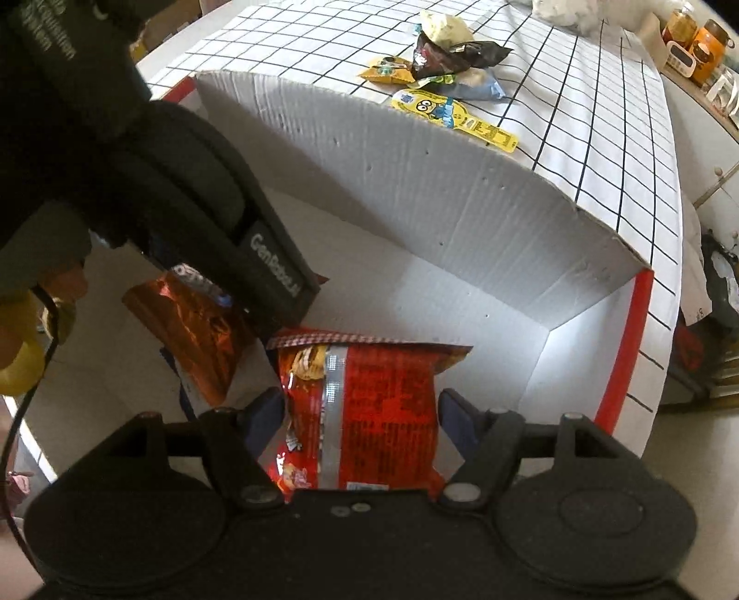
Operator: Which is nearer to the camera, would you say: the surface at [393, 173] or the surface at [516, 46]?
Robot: The surface at [393, 173].
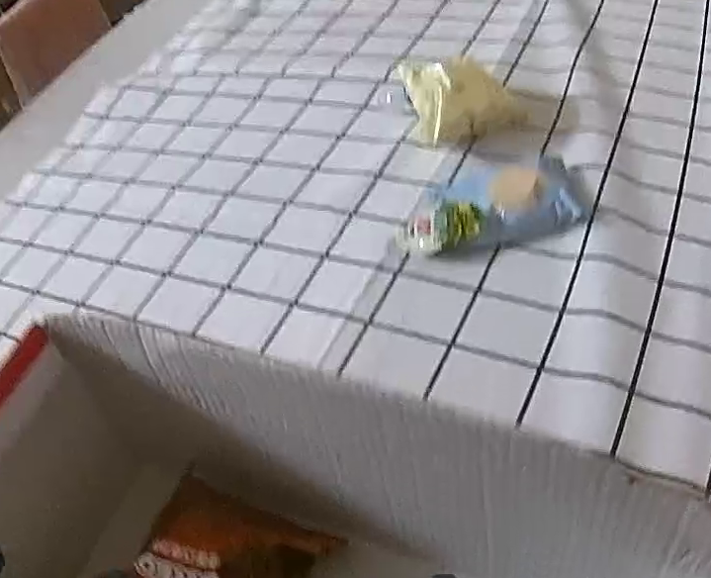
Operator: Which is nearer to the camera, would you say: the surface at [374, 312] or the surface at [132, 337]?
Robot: The surface at [132, 337].
